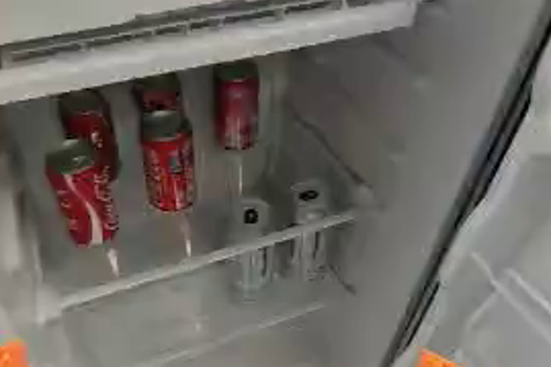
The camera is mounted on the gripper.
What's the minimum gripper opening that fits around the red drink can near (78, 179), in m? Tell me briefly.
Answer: The physical width of the red drink can near (78, 179) comes out to 0.054m.
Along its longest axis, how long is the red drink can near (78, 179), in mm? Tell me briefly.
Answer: Measured end to end, the red drink can near (78, 179) is approximately 109mm.
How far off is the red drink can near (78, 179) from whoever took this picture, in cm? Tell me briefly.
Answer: The camera is separated from the red drink can near (78, 179) by 47.2cm.
